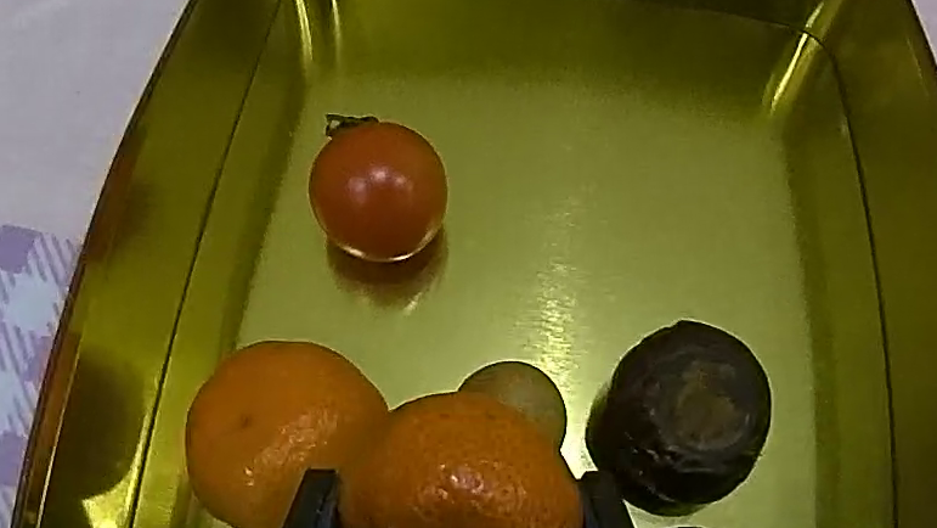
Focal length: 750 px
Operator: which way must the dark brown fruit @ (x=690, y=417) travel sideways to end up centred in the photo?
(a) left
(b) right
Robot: a
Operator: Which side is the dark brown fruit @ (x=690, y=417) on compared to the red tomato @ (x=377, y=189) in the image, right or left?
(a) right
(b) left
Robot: a
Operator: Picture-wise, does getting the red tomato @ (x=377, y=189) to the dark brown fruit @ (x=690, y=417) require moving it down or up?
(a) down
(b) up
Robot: a
